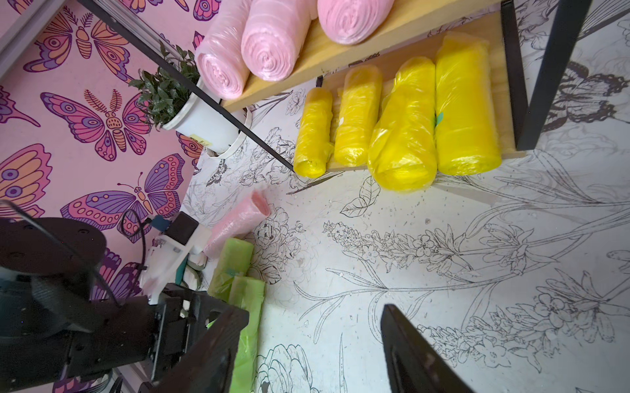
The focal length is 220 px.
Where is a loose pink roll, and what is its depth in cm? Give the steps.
Position in the image: (238, 221)
Opposite edges: (204, 252), (265, 198)
Apparent size = √((265 - 204)² + (252 - 198)²) = 81 px
Physical size ≈ 14.7 cm
Distance = focal length · physical size / apparent size = 220 · 14.7 / 81 = 39.9 cm
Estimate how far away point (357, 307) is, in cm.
26.1
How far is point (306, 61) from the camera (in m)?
0.187
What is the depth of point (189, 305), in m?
0.236
